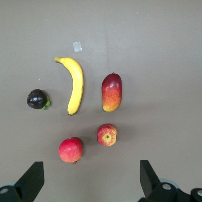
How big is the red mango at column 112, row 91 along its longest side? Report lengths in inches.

I'd put the red mango at column 112, row 91 at 4.5 in.

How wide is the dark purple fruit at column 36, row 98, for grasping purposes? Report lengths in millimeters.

Probably around 56 mm.

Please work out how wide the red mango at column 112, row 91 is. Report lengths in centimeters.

That'd be about 6.0 cm.

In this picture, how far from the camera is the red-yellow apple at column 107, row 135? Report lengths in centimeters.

50.9 cm, roughly.

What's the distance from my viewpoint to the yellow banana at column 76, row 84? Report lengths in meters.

Approximately 0.504 m.

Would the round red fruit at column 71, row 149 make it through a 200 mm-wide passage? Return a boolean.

True

